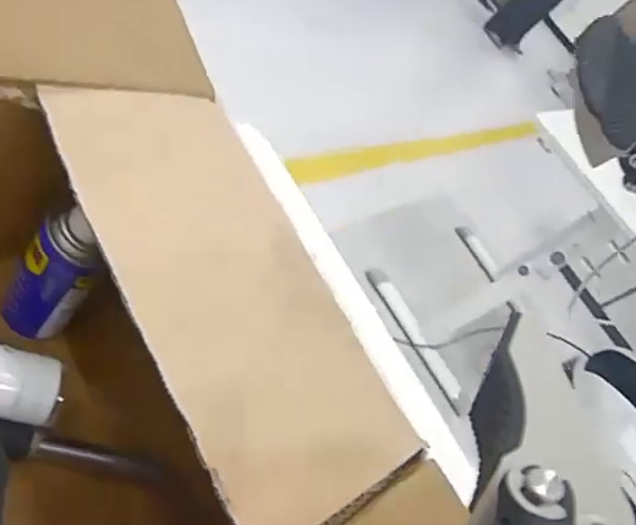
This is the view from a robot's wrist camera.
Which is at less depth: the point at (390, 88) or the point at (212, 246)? The point at (212, 246).
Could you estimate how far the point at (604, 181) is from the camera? ~1.44 m.
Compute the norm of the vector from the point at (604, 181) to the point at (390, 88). ~1.62 m.
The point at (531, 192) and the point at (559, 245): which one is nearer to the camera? The point at (559, 245).
